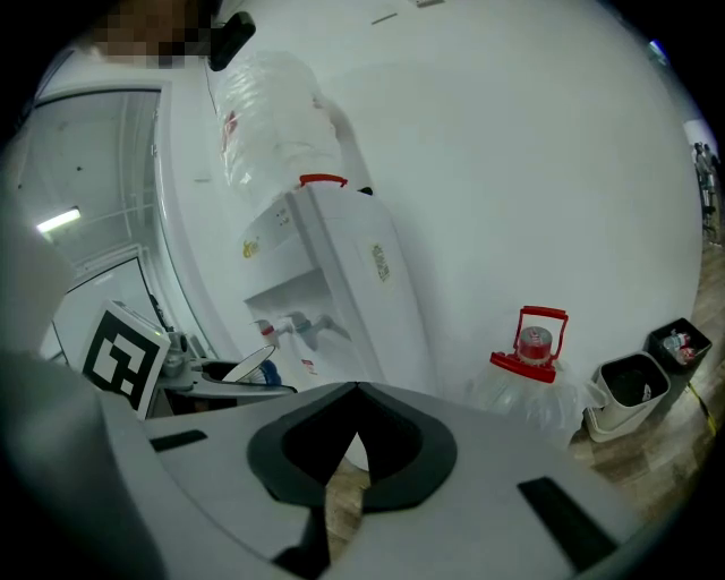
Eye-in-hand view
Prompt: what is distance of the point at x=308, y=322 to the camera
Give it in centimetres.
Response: 24.4 centimetres

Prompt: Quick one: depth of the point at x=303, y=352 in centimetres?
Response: 34.9 centimetres

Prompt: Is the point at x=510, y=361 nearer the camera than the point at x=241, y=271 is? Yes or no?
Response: yes

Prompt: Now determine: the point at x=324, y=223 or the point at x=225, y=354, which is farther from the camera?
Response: the point at x=225, y=354

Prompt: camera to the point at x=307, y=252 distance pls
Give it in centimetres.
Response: 19.8 centimetres

